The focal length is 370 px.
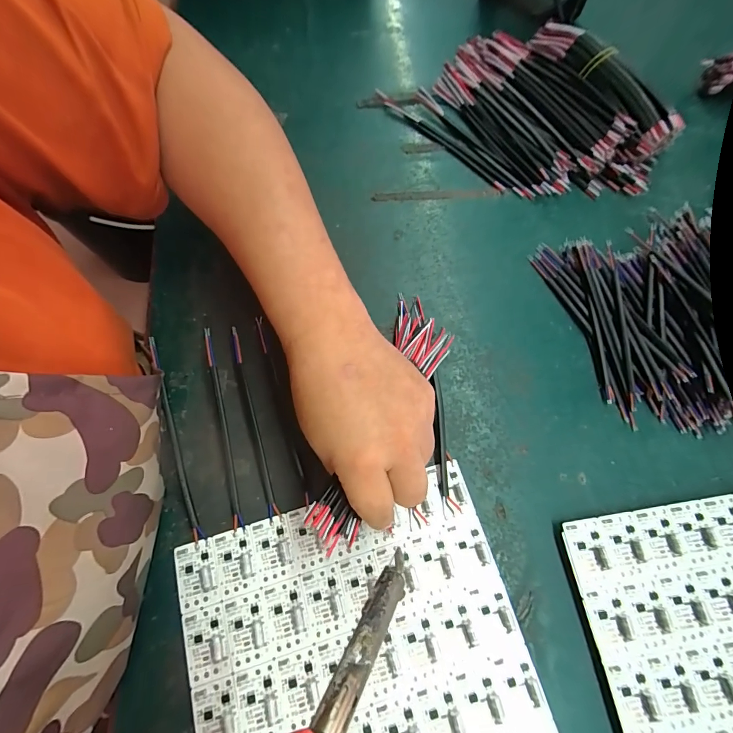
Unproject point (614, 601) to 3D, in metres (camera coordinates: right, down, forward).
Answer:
(0.160, 0.151, 0.240)

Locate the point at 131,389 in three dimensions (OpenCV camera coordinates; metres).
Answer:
(-0.126, 0.012, 0.199)

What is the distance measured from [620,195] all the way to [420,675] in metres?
0.441

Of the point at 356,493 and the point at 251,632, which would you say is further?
the point at 251,632

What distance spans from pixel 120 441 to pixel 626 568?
1.049 feet

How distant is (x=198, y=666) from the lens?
0.229m

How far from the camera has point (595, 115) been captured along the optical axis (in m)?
0.370

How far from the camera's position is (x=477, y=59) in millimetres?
410

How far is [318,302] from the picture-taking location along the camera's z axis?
0.217 m

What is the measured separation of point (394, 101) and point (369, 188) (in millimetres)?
119

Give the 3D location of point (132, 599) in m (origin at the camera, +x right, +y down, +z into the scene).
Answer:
(-0.135, 0.135, 0.215)

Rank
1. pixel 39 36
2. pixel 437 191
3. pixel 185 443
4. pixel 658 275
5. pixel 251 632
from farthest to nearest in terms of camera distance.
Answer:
pixel 437 191 > pixel 658 275 > pixel 185 443 > pixel 251 632 > pixel 39 36

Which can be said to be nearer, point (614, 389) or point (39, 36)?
point (39, 36)

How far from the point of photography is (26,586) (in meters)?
0.160

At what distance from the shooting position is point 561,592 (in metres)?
0.248

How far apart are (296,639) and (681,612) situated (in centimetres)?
24.7

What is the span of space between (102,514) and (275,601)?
11.9 cm

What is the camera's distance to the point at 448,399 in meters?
0.291

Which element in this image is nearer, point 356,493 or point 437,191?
point 356,493

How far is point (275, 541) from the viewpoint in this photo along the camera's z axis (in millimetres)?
253

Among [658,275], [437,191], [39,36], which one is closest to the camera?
[39,36]

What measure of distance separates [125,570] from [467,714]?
21.7 centimetres

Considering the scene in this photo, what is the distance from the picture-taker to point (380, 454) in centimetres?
19.7
